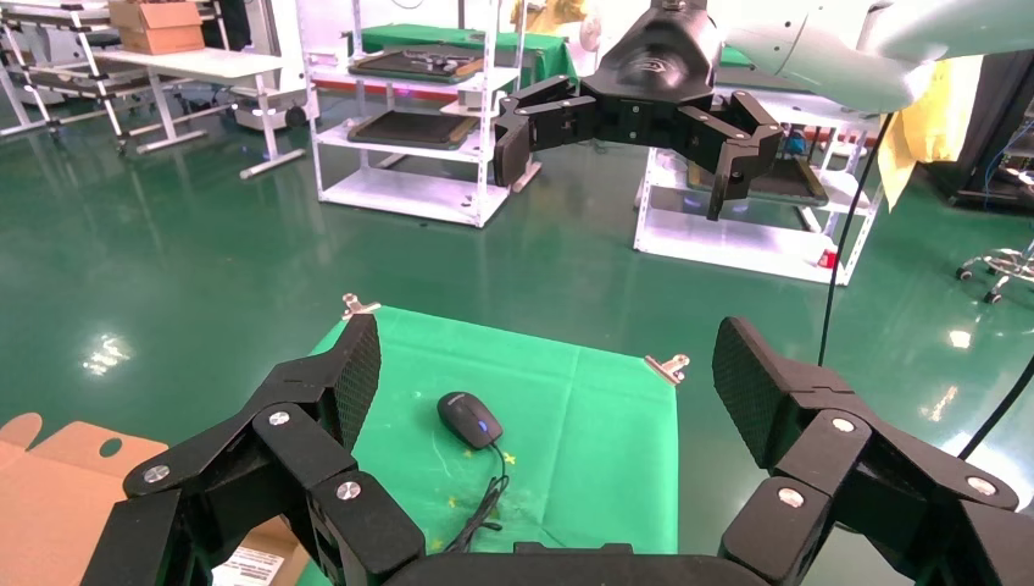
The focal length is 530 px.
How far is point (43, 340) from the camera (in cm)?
185.7
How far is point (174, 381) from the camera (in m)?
1.732
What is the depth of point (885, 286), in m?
2.364
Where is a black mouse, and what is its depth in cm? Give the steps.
Position in the image: (465, 414)
Opposite edges: (445, 395), (492, 443)
Span in pixels = sqrt((492 - 445)^2 + (443 - 395)^2) = 67 px
Real span ≈ 9.2 cm
Distance = focal length * real span / span in pixels = 530 * 9.2 / 67 = 72.8 cm
